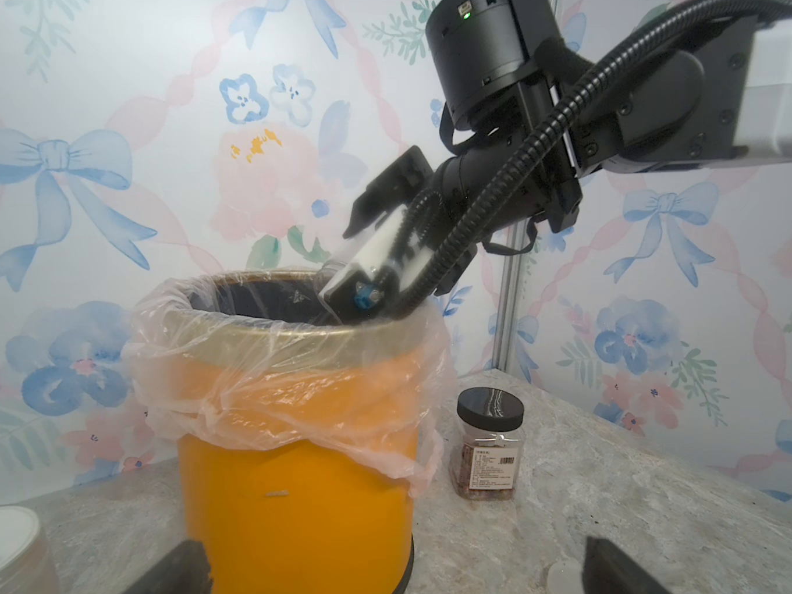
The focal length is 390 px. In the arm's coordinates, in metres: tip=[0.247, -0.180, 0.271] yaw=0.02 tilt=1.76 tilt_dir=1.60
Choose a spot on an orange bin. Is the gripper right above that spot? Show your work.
Orange bin: pixel (294, 521)
Spot straight below the gripper: below the image
Error right in the image ≈ -0.071 m
Error up in the image ≈ 0.161 m
Image right, in the arm's axes = (cos(yaw), sin(yaw)) = (cos(0.02), sin(0.02)) = (1.000, 0.020)
Image up, in the arm's axes = (-sin(yaw), cos(yaw)) = (-0.020, 1.000)
Move = error right · image right + error up · image up = -0.071 · (1.000, 0.020) + 0.161 · (-0.020, 1.000) = (-0.074, 0.160) m
Goal = tip + move = (0.247, -0.180) + (-0.074, 0.160) = (0.173, -0.020) m
Distance to move = √((-0.074)² + 0.160²) = 0.176 m
Lined up (within 0.02 m)? 0.176 ≥ 0.02, so no
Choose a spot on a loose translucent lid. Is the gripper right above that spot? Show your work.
Loose translucent lid: pixel (566, 587)
Spot straight below the gripper: below the image
Error right in the image ≈ 0.181 m
Error up in the image ≈ 0.231 m
Image right, in the arm's axes = (cos(yaw), sin(yaw)) = (cos(0.02), sin(0.02)) = (1.000, 0.020)
Image up, in the arm's axes = (-sin(yaw), cos(yaw)) = (-0.020, 1.000)
Move = error right · image right + error up · image up = 0.181 · (1.000, 0.020) + 0.231 · (-0.020, 1.000) = (0.176, 0.235) m
Goal = tip + move = (0.247, -0.180) + (0.176, 0.235) = (0.423, 0.055) m
Distance to move = √(0.176² + 0.235²) = 0.294 m
Lined up (within 0.02 m)? 0.294 ≥ 0.02, so no
